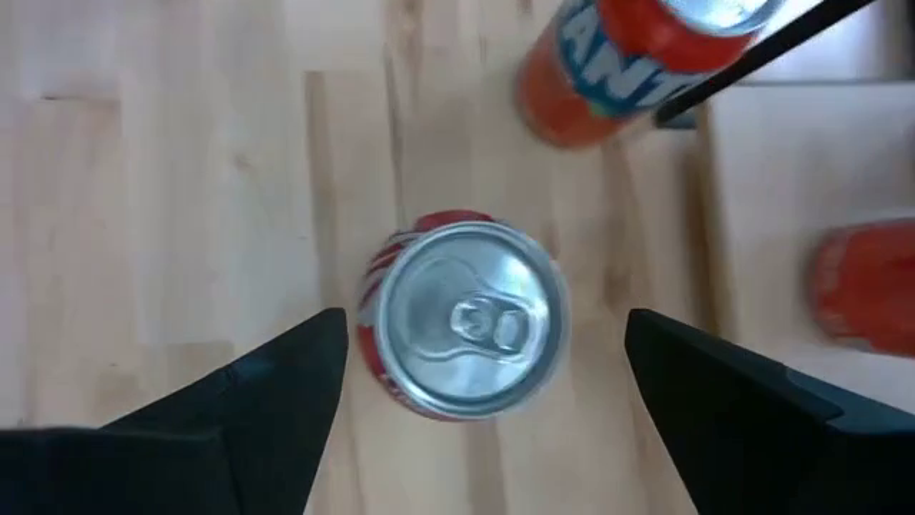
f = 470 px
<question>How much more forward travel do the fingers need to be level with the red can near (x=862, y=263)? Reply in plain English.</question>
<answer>The fingertips would come level with the red can near (x=862, y=263) after a forward move of 99 mm.</answer>
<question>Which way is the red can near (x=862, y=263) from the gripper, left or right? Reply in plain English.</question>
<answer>The red can near (x=862, y=263) is positioned to the gripper's right.</answer>
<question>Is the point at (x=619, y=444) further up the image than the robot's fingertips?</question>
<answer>No.</answer>
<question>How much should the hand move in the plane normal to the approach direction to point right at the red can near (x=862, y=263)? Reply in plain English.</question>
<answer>To line the gripper up with the red can near (x=862, y=263) in its own frame, it should move 175 mm right and 22 mm down.</answer>
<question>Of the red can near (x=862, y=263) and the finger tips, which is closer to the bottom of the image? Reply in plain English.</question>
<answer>The finger tips are closer to the bottom edge than the red can near (x=862, y=263).</answer>
